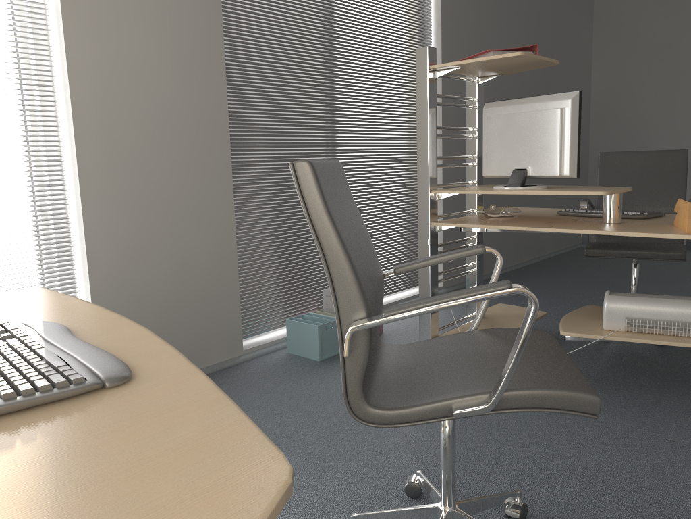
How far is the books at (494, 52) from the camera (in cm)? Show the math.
Endpoints: (459, 59), (538, 53)
True size ≈ 37.9 cm
Size in the image = √((538 - 459)² + (59 - 53)²) = 79 px
Focal length ≈ 600 px
Depth = focal length · true size / size in the image = 600 · 37.9 / 79 = 287.8 cm
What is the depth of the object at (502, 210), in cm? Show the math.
Endpoints: (484, 210), (518, 213)
True size ≈ 17.8 cm
Size in the image = √((518 - 484)² + (213 - 210)²) = 34 px
Depth = focal length · true size / size in the image = 600 · 17.8 / 34 = 314.1 cm
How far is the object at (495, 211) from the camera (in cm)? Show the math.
Endpoints: (483, 211), (511, 211)
True size ≈ 14.8 cm
Size in the image = 511 - 483 = 28 px
Depth = focal length · true size / size in the image = 600 · 14.8 / 28 = 317.1 cm
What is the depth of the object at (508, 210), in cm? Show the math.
Endpoints: (500, 209), (520, 209)
True size ≈ 10.8 cm
Size in the image = 520 - 500 = 20 px
Depth = focal length · true size / size in the image = 600 · 10.8 / 20 = 324.0 cm
